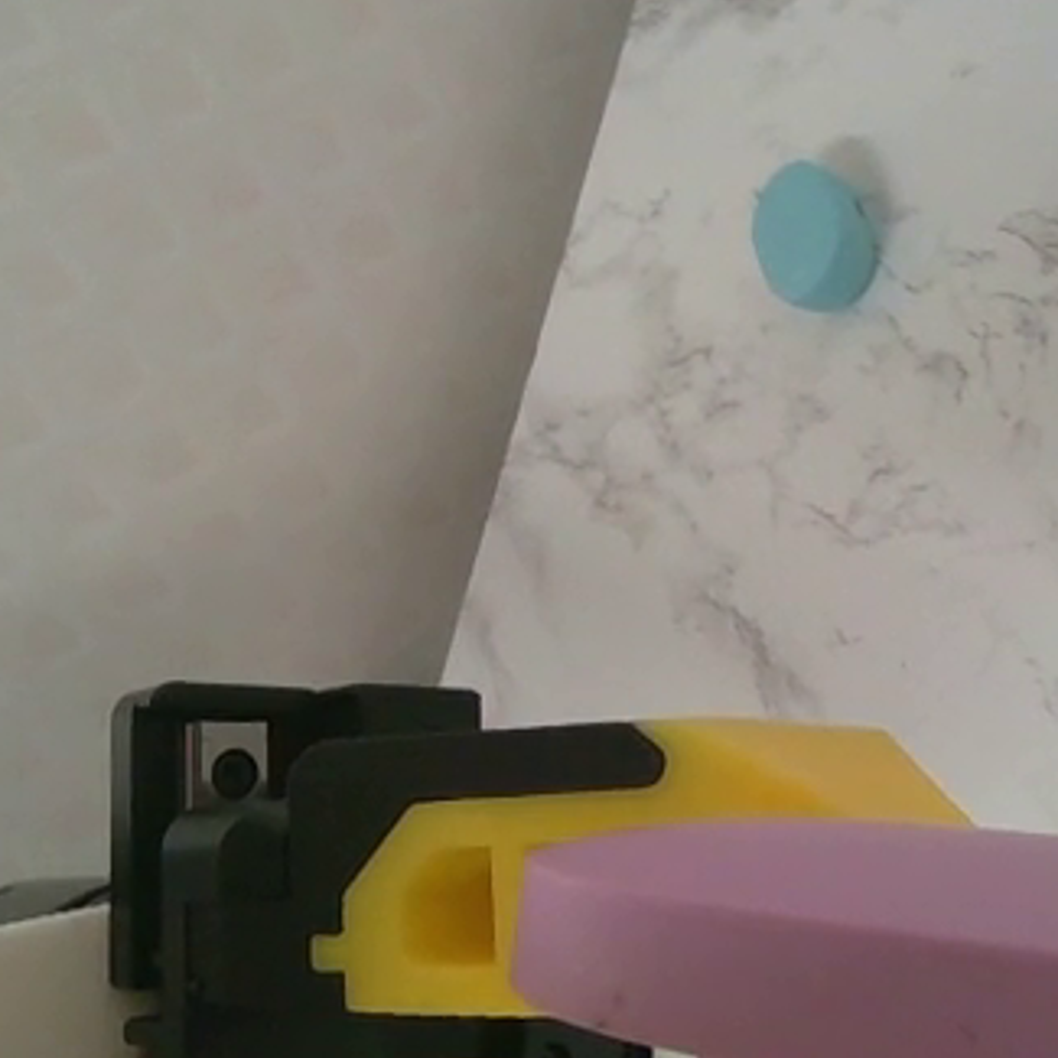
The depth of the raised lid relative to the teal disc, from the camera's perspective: closer.
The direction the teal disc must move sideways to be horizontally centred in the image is left.
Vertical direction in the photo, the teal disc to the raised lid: down.
